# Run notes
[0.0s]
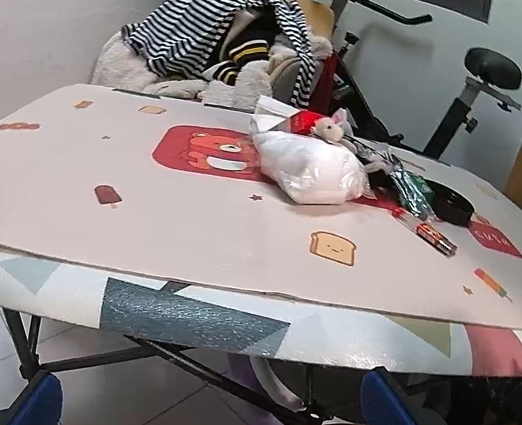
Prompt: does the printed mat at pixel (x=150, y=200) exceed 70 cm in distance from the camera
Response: no

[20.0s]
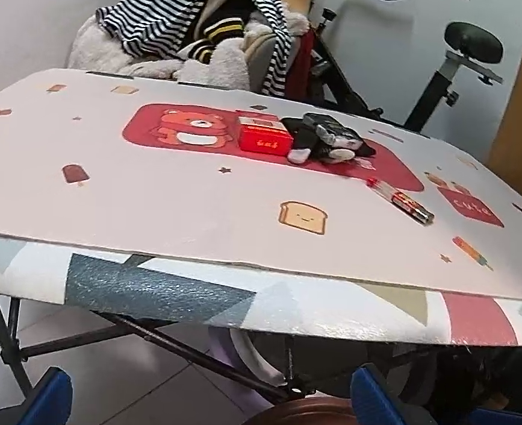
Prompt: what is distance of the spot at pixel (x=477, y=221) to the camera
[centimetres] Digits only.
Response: 41.2

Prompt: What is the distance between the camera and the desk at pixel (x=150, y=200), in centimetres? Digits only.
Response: 28.3

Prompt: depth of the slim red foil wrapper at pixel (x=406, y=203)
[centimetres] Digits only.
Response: 37.1

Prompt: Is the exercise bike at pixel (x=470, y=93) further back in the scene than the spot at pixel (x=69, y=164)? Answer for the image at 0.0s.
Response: yes

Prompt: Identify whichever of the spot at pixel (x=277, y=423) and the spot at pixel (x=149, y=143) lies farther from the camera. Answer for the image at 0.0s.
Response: spot at pixel (x=277, y=423)

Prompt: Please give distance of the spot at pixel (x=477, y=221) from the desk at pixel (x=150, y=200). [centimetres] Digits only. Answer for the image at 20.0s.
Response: 38.3

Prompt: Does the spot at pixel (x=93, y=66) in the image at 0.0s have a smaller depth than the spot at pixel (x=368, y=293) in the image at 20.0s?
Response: no

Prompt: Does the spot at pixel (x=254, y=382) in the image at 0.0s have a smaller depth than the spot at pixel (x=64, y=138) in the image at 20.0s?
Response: no

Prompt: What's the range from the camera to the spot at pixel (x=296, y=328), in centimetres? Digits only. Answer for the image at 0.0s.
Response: 22.4

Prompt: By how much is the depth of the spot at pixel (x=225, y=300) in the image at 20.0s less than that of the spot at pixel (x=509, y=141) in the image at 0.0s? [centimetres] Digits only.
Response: 92.3

